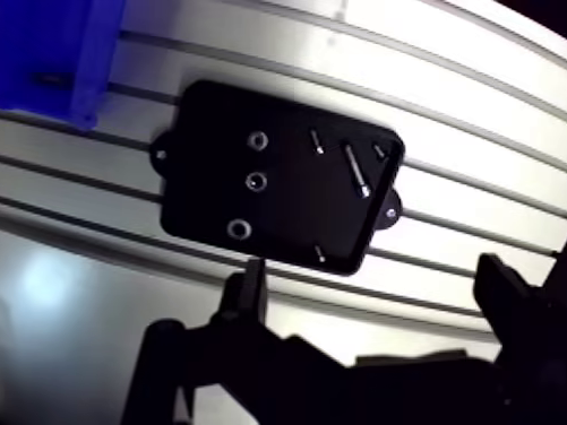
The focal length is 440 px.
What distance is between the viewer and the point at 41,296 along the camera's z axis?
1.503ft

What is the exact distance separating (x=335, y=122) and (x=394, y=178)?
0.237 ft

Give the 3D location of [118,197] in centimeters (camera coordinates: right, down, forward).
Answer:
(-16.6, -1.6, 41.4)

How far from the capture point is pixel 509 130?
0.38 meters

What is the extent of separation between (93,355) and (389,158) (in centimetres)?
42.4

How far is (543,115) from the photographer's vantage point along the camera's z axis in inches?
14.52

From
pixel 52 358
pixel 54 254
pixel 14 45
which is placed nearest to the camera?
pixel 14 45

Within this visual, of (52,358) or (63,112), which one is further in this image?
(52,358)

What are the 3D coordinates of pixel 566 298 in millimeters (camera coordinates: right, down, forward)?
(1209, 370, 1547)

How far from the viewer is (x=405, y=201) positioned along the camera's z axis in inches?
16.20

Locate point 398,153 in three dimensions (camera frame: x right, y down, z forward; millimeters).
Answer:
(102, -53, 372)

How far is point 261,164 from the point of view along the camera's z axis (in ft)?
1.28

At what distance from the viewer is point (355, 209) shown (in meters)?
0.41

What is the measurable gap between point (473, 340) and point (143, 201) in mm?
409

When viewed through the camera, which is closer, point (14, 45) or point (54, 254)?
point (14, 45)

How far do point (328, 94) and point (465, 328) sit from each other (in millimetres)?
325

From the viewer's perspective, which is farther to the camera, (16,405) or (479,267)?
(16,405)

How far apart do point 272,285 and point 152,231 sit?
13.8cm

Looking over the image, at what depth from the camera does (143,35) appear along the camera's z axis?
1.154ft

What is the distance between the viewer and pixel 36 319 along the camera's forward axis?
0.47 metres

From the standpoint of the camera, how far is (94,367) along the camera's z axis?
503mm

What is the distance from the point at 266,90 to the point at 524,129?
0.25 metres

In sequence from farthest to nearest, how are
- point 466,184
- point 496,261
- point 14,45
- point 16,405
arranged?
point 16,405 > point 466,184 > point 14,45 > point 496,261
